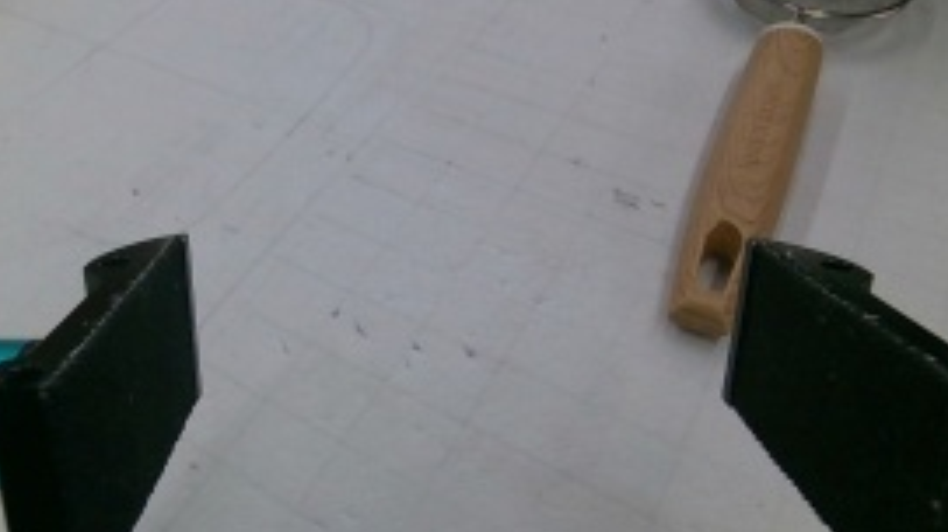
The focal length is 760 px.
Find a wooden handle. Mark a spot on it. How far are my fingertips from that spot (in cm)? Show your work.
Where the fingertips would meet: at (453, 295), depth ~ 11.4 cm
Wooden handle: at (736, 204), depth ~ 21.0 cm
Forward = object depth - fingertip depth = 21.0 - 11.4 = 9.6 cm
Right of the fingertips ~ 8.7 cm
Down from the fingertips ~ -1.9 cm
Total distance = sqrt(forward**2 + right**2 + down**2) = sqrt(9.6**2 + 8.7**2 + (-1.9)**2) = 13.1 cm
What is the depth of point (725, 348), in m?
0.200
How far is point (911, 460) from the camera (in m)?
0.071
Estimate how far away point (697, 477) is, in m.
0.178
